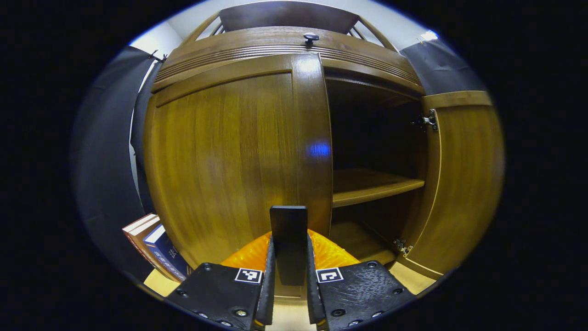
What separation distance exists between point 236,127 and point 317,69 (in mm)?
114

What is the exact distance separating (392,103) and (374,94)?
95mm

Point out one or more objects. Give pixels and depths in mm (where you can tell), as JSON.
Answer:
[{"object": "cabinet", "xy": [285, 43]}, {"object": "shelf", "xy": [372, 186], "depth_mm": 250}]

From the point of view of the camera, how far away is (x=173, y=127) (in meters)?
0.143

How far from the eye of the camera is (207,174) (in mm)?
152

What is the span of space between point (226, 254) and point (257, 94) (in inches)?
9.89

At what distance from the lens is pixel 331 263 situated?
2.92 inches

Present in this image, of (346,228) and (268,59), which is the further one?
(346,228)

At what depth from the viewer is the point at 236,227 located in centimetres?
16.0

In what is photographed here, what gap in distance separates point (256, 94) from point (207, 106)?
62 millimetres

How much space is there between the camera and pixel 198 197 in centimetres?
15.8

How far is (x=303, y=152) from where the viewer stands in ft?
0.464

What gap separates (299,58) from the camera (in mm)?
123

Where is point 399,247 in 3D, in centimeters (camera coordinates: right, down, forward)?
(30.7, 26.3, 27.9)

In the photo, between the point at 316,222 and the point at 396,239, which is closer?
the point at 316,222

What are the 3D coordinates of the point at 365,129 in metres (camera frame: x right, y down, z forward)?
(0.266, -0.158, 0.480)

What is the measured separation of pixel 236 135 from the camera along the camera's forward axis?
0.142 meters

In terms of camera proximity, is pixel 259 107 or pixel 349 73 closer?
pixel 259 107
